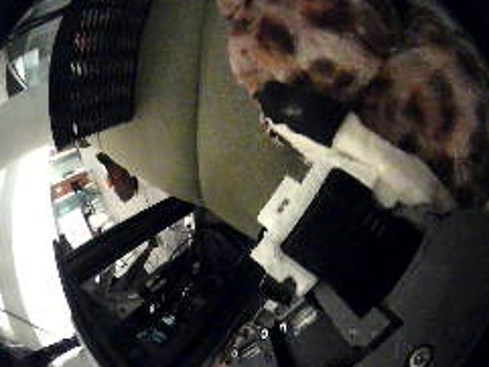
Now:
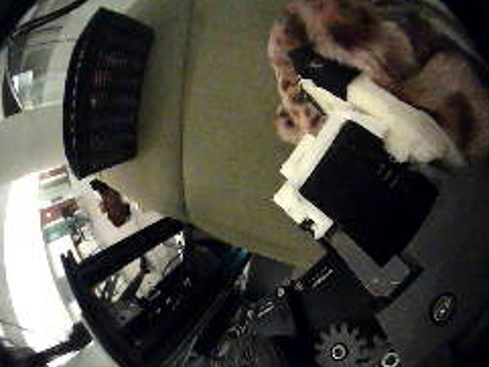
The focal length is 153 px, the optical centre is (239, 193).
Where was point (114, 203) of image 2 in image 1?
[121, 177]
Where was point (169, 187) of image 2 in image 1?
[177, 160]
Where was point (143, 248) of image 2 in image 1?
[146, 234]
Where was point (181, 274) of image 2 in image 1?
[191, 258]
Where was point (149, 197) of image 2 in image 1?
[152, 173]
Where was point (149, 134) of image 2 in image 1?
[152, 87]
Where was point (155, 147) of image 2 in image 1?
[159, 103]
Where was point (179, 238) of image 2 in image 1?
[189, 220]
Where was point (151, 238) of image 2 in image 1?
[154, 223]
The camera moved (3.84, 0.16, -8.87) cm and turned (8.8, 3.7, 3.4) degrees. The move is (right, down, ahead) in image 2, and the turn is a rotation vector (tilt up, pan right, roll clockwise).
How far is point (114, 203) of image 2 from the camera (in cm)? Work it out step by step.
Match in image 1: (121, 177)
Lens distortion: too large to triangulate
Depth by eye: about 104.5 cm
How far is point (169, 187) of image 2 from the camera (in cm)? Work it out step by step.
Match in image 1: (177, 160)
Lens distortion: small
Without the rotation = (177, 160) rotated by (-8.8, -3.7, -3.4) degrees = (165, 187)
Parallax in x = 165 - 169 = -4 px, too small to triangulate
Depth by eye: about 30.5 cm
